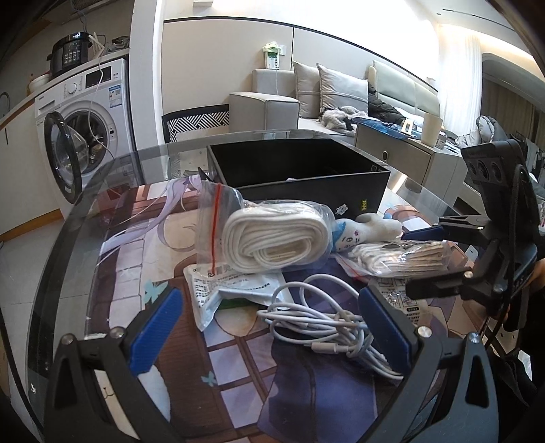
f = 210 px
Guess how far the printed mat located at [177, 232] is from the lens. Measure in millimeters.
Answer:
Estimated at 216 mm.
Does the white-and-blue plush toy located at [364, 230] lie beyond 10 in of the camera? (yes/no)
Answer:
No
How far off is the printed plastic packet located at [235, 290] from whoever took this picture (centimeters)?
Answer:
Depth: 13.8 cm.
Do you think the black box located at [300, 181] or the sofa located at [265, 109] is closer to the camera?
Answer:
Pretty sure it's the black box.
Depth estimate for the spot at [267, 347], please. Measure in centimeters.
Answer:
Roughly 12.8 cm.
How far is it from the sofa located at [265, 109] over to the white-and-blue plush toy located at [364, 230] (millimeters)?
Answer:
Somewhere around 867 mm.
